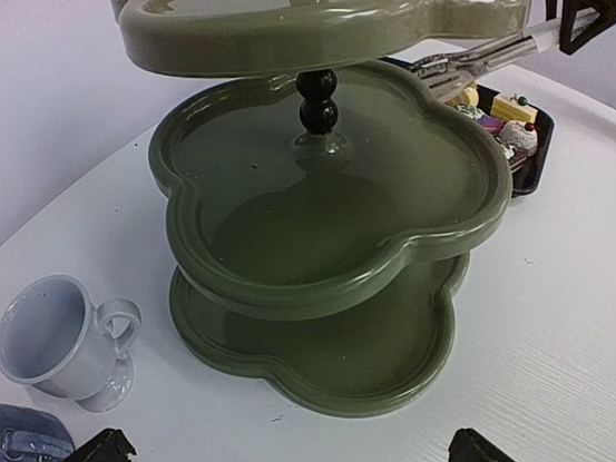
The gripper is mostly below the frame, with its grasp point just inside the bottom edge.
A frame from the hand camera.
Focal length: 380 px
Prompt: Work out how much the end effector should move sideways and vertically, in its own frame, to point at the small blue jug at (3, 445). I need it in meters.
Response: Left 0.195 m, down 0.105 m

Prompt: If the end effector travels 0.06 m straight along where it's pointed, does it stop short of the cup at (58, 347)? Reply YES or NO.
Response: YES

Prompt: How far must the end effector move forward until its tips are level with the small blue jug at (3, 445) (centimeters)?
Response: About 5.1 cm

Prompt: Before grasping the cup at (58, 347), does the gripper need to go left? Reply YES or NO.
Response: YES

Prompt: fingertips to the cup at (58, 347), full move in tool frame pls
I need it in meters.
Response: Left 0.192 m, down 0.091 m, forward 0.148 m

